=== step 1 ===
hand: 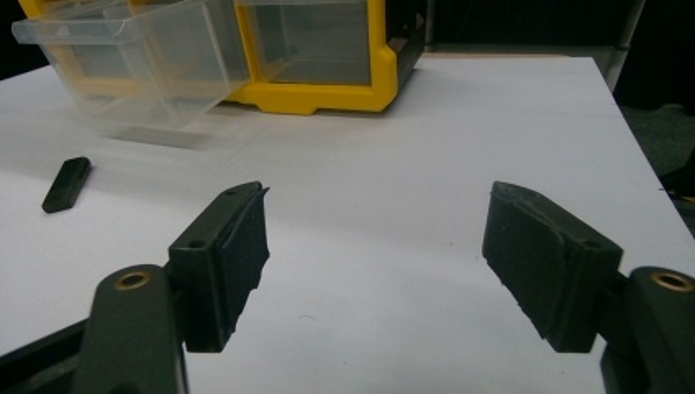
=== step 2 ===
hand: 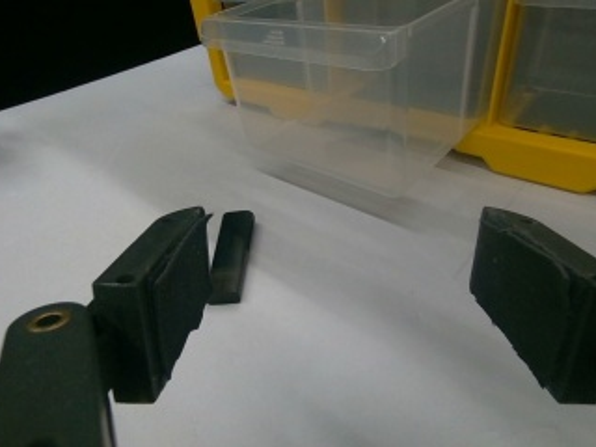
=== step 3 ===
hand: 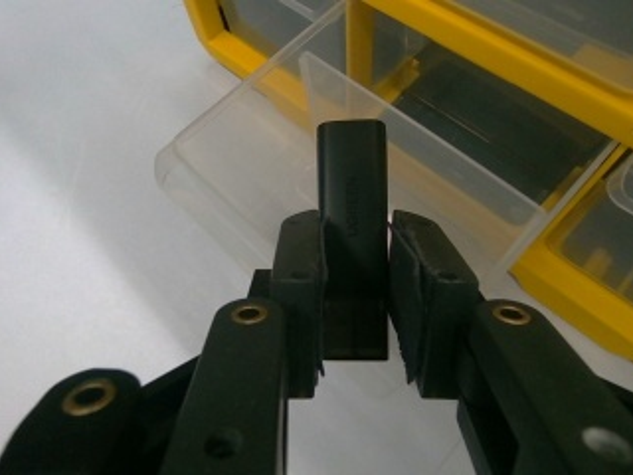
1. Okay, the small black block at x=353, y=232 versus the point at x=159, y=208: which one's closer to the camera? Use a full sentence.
The nearer to the camera, of the small black block at x=353, y=232 and the point at x=159, y=208, is the small black block at x=353, y=232.
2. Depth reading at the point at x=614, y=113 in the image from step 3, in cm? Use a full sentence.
From where the picture was taken, the point at x=614, y=113 in the image from step 3 is about 13.0 centimetres away.
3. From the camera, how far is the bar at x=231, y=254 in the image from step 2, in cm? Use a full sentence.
The distance between the lens and the bar at x=231, y=254 in the image from step 2 is 20.1 centimetres.
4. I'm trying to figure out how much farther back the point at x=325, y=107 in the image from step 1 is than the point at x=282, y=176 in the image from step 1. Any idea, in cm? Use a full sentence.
Along the viewing axis, the point at x=325, y=107 in the image from step 1 lies beyond the point at x=282, y=176 in the image from step 1 by 6.7 centimetres.
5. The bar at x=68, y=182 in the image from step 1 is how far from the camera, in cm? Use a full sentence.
The bar at x=68, y=182 in the image from step 1 sits 25.0 centimetres from the camera.
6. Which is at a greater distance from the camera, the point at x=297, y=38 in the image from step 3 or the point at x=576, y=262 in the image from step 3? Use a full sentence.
Checking the point at x=297, y=38 in the image from step 3 against the point at x=576, y=262 in the image from step 3, the farther from the camera turns out to be the point at x=576, y=262 in the image from step 3.
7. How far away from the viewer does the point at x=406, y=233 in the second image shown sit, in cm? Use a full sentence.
Measured from the camera, the point at x=406, y=233 in the second image shown is 21.3 centimetres away.
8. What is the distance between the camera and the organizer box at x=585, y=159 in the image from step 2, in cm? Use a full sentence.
The estimated depth of the organizer box at x=585, y=159 in the image from step 2 from the camera is 20.8 centimetres.
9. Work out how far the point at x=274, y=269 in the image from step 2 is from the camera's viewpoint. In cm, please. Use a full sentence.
The camera sees the point at x=274, y=269 in the image from step 2 at a depth of 20.2 centimetres.
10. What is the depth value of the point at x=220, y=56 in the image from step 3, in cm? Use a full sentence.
The distance from the camera to the point at x=220, y=56 in the image from step 3 comes out to 29.6 centimetres.
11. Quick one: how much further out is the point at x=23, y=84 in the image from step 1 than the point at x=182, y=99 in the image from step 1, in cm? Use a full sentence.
The front-to-back separation from the point at x=182, y=99 in the image from step 1 back to the point at x=23, y=84 in the image from step 1 is 23.4 centimetres.
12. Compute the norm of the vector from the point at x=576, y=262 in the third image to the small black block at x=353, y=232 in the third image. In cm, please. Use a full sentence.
The small black block at x=353, y=232 in the third image lies at a distance from the point at x=576, y=262 in the third image of about 15.2 centimetres.
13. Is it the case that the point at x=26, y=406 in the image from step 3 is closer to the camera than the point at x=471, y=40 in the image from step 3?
No.
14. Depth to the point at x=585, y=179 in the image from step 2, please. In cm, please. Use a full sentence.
Measured from the camera, the point at x=585, y=179 in the image from step 2 is 21.4 centimetres away.
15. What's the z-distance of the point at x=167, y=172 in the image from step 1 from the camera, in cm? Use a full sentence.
The z-distance from the camera to the point at x=167, y=172 in the image from step 1 is 27.0 centimetres.
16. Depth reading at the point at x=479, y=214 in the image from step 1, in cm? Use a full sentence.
The camera sees the point at x=479, y=214 in the image from step 1 at a depth of 20.2 centimetres.
